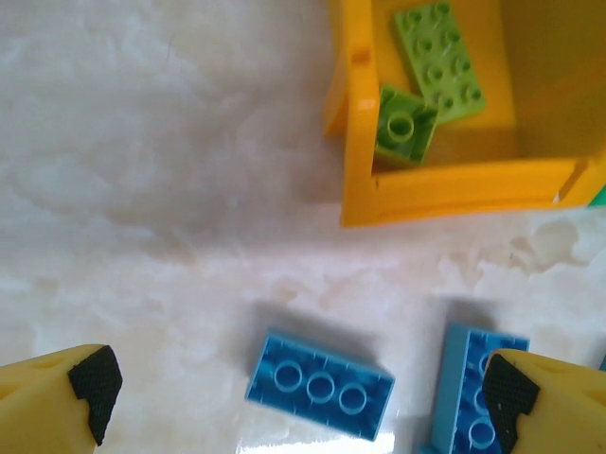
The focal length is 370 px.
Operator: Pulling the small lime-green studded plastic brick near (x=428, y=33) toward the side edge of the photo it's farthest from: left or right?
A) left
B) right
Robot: A
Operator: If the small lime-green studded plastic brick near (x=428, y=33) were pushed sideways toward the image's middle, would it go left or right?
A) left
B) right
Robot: A
